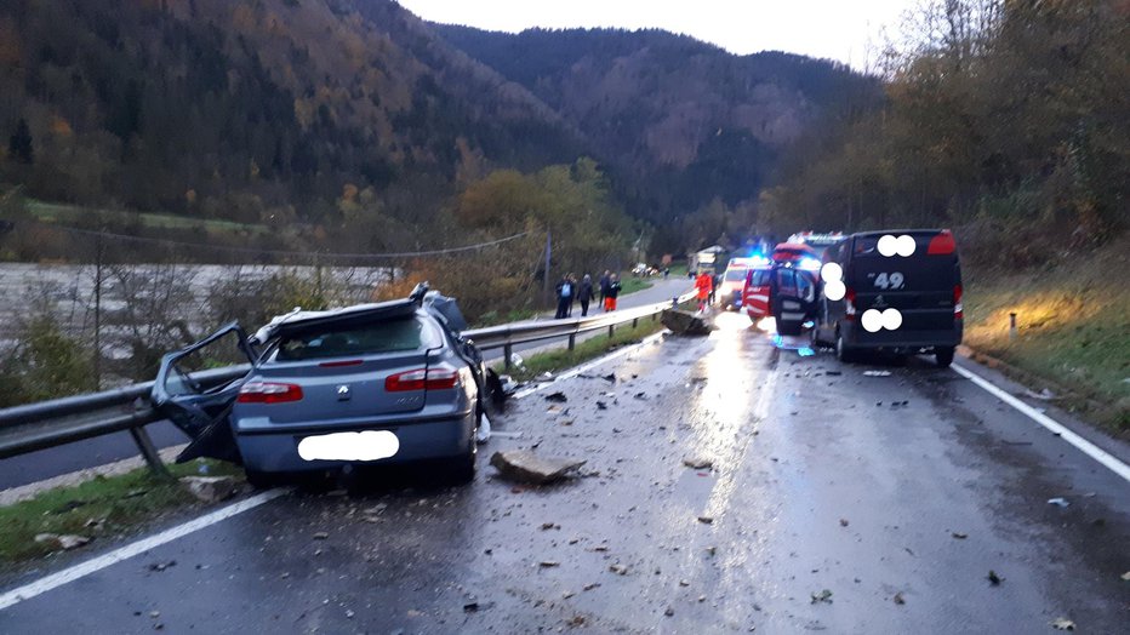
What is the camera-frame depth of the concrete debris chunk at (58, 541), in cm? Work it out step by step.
Opposite edges: (34, 539), (89, 542)
Actual size parallel to the image plane ≈ 33.8 cm
Apparent size = √((89 - 34)² + (542 - 539)²) = 55 px
Focal length ≈ 1020 px
Distance from the camera = focal length · actual size / apparent size = 1020 · 33.8 / 55 = 626.8 cm
